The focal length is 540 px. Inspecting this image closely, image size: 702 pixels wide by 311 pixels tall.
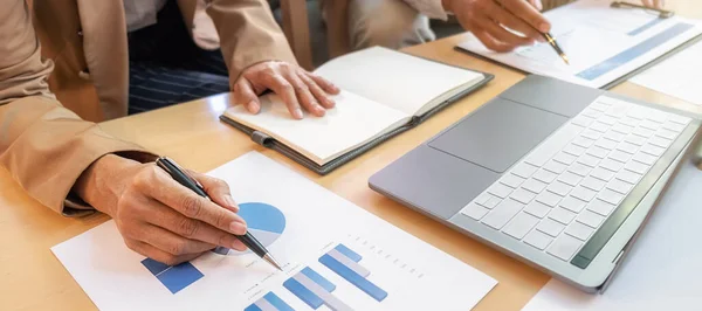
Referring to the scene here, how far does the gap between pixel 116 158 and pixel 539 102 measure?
561 mm

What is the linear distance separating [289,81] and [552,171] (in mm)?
410

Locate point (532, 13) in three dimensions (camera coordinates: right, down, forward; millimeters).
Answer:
(309, -241, 909)

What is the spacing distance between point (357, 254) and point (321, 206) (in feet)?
0.31

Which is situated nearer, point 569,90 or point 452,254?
point 452,254

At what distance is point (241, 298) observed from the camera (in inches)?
18.7

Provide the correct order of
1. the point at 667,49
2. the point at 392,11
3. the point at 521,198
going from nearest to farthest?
the point at 521,198, the point at 667,49, the point at 392,11

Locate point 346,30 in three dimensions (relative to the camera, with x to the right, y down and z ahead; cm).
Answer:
(-1, -30, 128)

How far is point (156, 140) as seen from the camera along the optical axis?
0.75m

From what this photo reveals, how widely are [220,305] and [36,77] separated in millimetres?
516

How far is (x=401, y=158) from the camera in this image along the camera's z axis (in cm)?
65

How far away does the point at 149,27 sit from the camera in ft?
4.02

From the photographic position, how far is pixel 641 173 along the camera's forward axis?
57cm

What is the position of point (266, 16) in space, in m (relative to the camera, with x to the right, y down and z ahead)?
(-0.16, -0.26, 1.01)

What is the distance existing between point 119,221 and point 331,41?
878 mm

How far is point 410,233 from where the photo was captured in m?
0.55

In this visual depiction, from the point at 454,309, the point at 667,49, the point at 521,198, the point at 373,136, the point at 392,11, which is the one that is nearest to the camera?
the point at 454,309

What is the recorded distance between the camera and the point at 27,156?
2.12 feet

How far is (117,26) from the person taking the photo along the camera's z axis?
0.94m

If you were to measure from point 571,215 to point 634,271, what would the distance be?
7 cm

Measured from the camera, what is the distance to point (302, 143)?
2.26 feet
